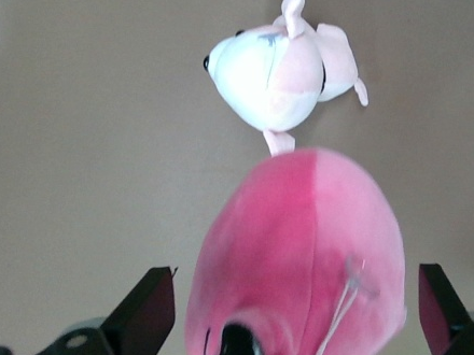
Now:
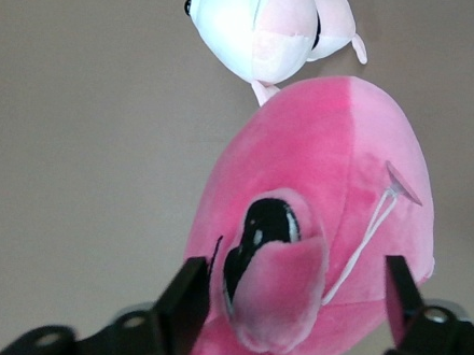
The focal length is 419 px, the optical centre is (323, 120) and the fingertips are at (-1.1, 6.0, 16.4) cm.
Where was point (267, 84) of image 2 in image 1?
[277, 132]
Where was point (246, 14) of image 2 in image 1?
[260, 75]
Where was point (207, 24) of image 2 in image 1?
[224, 82]
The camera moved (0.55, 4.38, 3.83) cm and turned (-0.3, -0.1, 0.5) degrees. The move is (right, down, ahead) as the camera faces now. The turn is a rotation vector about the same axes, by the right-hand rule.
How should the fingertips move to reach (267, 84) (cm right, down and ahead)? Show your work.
Match in image 1: (277, 132)
Lens distortion: small
With the camera's turn undone = (277, 132) rotated by (0.3, 0.1, -0.5) degrees = (278, 130)
Parallax in y = 130 - 84 = 46 px
Pixels from centre = 130 - 120 = 10 px
Depth = (focal length * move down - pixels from centre * move ahead) / parallax = (419 * 4.38 - 10 * 3.83) / 46 = (1835.22 - 38.3) / 46 = 1796.92 / 46 = 39.1 cm
Right of the camera = (x - centre x) * depth / focal length = (267 - 323) * 39.1 / 419 = -5.2 cm
Down from the camera = (y - centre y) * depth / focal length = (84 - 120) * 39.1 / 419 = -3.4 cm
From the fingertips = (right, down, depth) - fingertips = (-5.2, -3.4, 39.1) - (-1.1, 6.0, 16.4) = (-4.1, -9.4, 22.7) cm
Would the fingertips close on that exact spot? no
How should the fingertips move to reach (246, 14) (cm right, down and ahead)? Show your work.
Match in image 1: (260, 75)
Lens distortion: small
With the camera's turn undone = (260, 75) rotated by (0.3, 0.1, -0.5) degrees = (260, 73)
Parallax in y = 73 - 14 = 59 px
Pixels from centre = 73 - 120 = -47 px
Depth = (focal length * move down - pixels from centre * move ahead) / parallax = (419 * 4.38 - (-47) * 3.83) / 59 = (1835.22 - (-180.01)) / 59 = 2015.23 / 59 = 34.2 cm
Right of the camera = (x - centre x) * depth / focal length = (246 - 323) * 34.2 / 419 = -6.3 cm
Down from the camera = (y - centre y) * depth / focal length = (14 - 120) * 34.2 / 419 = -8.7 cm
From the fingertips = (right, down, depth) - fingertips = (-6.3, -8.7, 34.2) - (-1.1, 6.0, 16.4) = (-5.2, -14.7, 17.8) cm
Would the fingertips close on that exact spot? no
